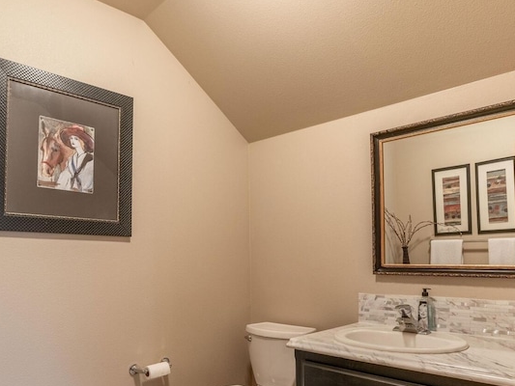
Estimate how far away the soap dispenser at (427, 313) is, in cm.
189.2
